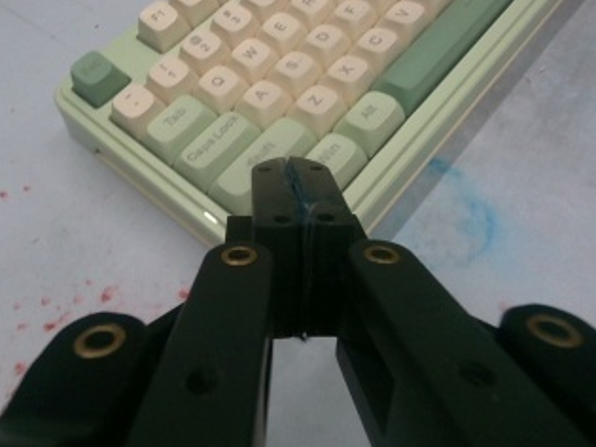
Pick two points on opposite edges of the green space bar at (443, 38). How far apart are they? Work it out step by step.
Actual size ≈ 1.7 cm
Endpoints: (430, 27), (463, 56)
Size in pixels = sqrt((463 - 430)^2 + (56 - 27)^2) = 44 px
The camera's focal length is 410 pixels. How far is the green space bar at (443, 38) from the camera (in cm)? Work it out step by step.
Depth = focal length * actual size / size in pixels = 410 * 1.7 / 44 = 15.8 cm
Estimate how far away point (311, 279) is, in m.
0.086
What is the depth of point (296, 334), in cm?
9.0
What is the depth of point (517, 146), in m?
0.163
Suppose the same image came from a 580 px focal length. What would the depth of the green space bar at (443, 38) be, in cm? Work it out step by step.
Depth = focal length * actual size / size in pixels = 580 * 1.7 / 44 = 22.4 cm
